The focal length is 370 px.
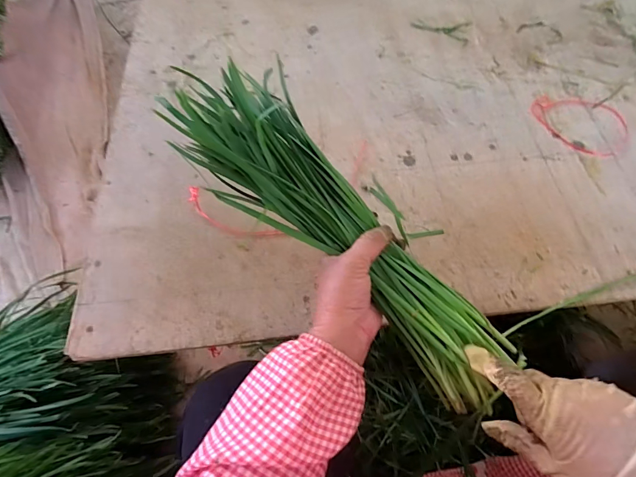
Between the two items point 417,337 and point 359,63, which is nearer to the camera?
point 417,337

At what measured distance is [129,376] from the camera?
657 mm

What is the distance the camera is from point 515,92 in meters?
0.552

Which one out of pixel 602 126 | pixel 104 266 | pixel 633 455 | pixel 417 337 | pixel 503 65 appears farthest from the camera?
pixel 503 65

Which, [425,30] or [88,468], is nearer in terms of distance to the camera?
[88,468]

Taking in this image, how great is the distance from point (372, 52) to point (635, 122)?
15.83 inches

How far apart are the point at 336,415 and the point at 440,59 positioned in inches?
22.08

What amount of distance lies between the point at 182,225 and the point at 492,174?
1.356 feet

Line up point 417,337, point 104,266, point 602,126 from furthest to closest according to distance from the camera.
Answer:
point 602,126 → point 104,266 → point 417,337

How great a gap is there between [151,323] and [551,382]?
390mm

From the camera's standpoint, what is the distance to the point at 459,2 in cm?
65.5

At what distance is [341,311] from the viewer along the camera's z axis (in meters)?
0.304

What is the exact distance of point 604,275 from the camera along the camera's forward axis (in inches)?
16.38

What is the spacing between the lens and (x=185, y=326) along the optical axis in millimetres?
410

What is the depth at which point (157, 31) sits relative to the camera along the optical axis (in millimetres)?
638

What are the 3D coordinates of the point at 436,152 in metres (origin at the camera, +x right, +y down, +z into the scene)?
(0.167, -0.121, 0.509)

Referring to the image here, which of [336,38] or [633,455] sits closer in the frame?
[633,455]

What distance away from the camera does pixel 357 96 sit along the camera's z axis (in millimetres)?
562

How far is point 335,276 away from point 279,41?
48.6 cm

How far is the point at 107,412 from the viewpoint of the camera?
0.613 meters

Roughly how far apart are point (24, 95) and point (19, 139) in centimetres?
13.8

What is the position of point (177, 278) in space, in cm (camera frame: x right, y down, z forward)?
(-16.6, 4.8, 43.7)

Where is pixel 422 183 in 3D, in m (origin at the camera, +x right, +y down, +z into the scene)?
(0.140, -0.074, 0.485)
